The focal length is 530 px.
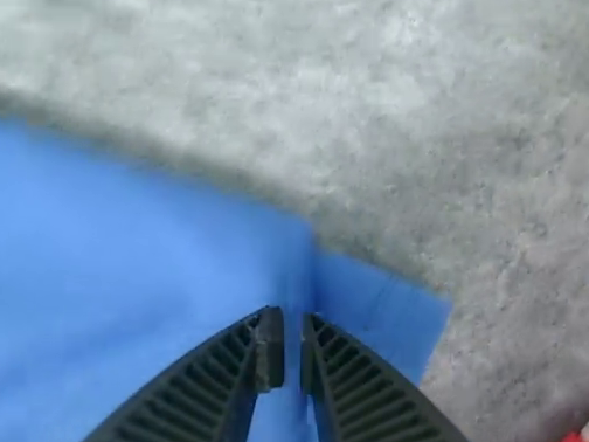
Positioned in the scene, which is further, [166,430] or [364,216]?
[364,216]

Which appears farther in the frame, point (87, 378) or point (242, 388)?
point (87, 378)

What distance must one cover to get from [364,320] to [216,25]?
0.283 ft

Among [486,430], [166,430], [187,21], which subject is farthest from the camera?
[486,430]

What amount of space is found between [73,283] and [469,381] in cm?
11.6

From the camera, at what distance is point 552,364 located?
0.514ft

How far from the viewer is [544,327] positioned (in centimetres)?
15.4

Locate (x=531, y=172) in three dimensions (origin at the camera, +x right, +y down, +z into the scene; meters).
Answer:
(0.065, -0.013, 0.144)

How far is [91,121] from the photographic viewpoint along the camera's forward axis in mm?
137

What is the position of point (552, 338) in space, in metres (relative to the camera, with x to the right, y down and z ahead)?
(0.078, 0.035, 0.155)

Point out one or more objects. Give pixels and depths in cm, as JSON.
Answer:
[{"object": "blue shirt", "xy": [87, 274], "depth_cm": 13.9}]

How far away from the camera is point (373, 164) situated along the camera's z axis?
0.466 ft

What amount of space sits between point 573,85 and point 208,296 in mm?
112

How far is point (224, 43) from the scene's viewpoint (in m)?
0.134

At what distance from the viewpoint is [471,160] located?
0.143 meters

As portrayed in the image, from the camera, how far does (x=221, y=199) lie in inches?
5.49

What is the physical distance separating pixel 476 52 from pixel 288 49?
0.049 metres

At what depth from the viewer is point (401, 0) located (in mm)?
133
